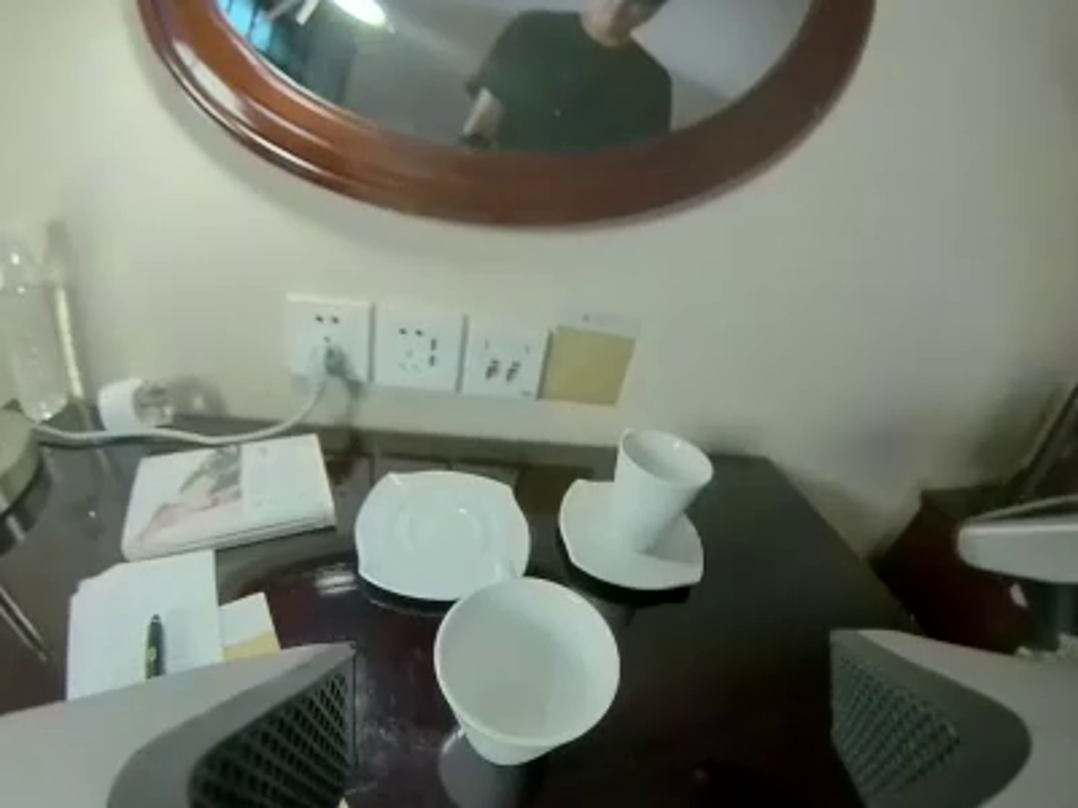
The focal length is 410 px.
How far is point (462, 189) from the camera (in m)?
0.324
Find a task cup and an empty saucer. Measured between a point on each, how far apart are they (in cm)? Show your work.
Task cup: at (526, 674), depth: about 20.5 cm
Empty saucer: at (446, 529), depth: about 33.0 cm
Difference across the image: about 10.4 cm
Depth difference = 33.0 - 20.5 = 12.5 cm
Total distance = sqrt(difference across the image^2 + depth difference^2) = sqrt(10.4^2 + 12.5^2) = 16.3 cm
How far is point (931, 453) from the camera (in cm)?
84.7
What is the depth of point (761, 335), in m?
0.524
